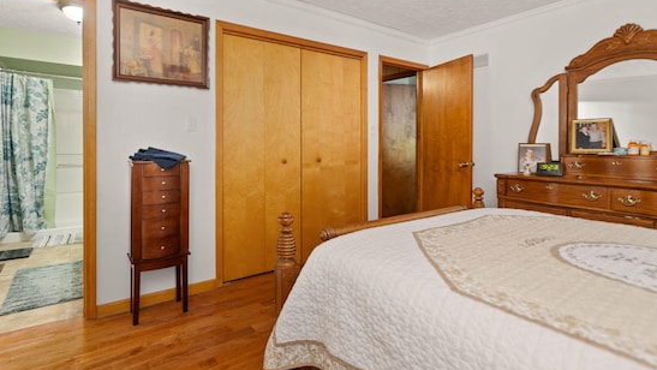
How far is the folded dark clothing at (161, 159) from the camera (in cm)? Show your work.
Endpoints: (128, 157), (186, 156)
Physical span ≈ 37.2 cm
Span in the image = √((186 - 128)² + (157 - 156)²) = 58 px
Focal length ≈ 350 px
Distance = focal length × physical span / span in the image = 350 × 37.2 / 58 = 224.5 cm
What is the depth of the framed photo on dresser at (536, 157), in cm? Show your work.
Endpoints: (517, 158), (551, 158)
Physical span ≈ 32.2 cm
Span in the image = 551 - 517 = 34 px
Distance = focal length × physical span / span in the image = 350 × 32.2 / 34 = 331.5 cm
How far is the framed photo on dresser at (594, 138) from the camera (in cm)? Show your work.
Endpoints: (570, 135), (613, 135)
Physical span ≈ 36.6 cm
Span in the image = 613 - 570 = 43 px
Distance = focal length × physical span / span in the image = 350 × 36.6 / 43 = 297.9 cm
